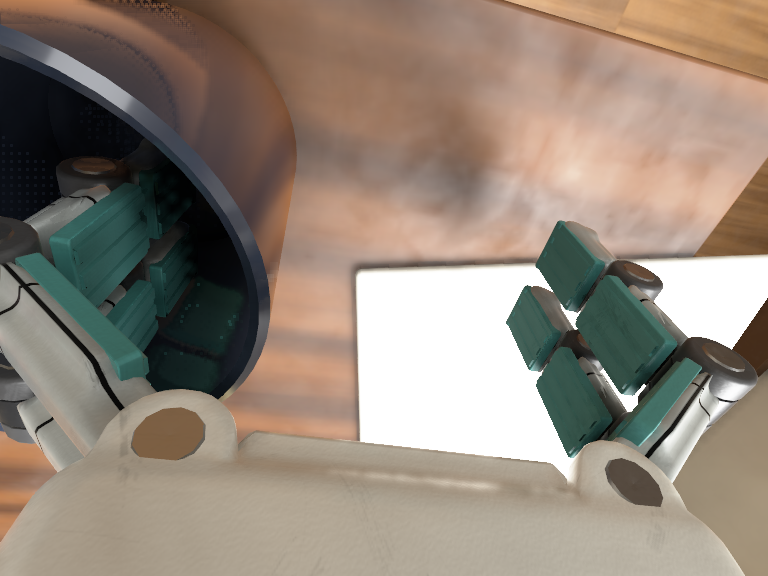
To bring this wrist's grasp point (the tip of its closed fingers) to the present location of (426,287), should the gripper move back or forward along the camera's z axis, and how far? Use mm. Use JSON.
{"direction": "forward", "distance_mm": 48}

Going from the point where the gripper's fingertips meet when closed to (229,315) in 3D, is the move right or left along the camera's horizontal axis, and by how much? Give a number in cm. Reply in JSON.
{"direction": "left", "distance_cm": 4.1}

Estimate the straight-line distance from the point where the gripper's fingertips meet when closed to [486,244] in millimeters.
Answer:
68

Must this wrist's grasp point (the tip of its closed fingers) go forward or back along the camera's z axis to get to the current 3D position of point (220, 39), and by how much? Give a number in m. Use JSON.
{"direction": "back", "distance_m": 0.030}

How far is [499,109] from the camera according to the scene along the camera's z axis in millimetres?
158

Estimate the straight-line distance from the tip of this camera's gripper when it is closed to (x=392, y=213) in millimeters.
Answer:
36

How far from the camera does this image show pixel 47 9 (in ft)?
0.22

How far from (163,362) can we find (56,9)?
8.2 centimetres

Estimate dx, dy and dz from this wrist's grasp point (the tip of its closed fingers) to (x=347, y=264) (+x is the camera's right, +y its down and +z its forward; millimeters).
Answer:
(-13, 4, 44)

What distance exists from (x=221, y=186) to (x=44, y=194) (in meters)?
0.11

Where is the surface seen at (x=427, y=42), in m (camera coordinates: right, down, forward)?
(0.015, -0.084, 0.142)

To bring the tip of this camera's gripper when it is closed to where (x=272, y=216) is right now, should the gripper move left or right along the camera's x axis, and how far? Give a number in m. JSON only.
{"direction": "left", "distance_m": 0.021}

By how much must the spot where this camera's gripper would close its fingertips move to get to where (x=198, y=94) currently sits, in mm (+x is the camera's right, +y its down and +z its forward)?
(-32, -22, -69)

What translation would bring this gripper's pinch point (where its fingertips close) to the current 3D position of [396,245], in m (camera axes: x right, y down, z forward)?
(0.009, -0.004, 0.040)

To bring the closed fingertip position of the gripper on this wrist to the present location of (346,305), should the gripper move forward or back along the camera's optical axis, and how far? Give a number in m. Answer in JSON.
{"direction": "forward", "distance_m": 0.057}

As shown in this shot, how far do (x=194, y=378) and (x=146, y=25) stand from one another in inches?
3.18

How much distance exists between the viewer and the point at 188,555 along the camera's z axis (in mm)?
38

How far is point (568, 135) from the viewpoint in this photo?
16.6 centimetres

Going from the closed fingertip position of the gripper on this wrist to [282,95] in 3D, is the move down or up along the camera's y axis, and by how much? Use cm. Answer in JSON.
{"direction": "up", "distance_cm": 5.3}

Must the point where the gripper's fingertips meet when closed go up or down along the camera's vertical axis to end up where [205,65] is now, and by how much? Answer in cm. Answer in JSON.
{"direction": "up", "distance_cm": 3.5}
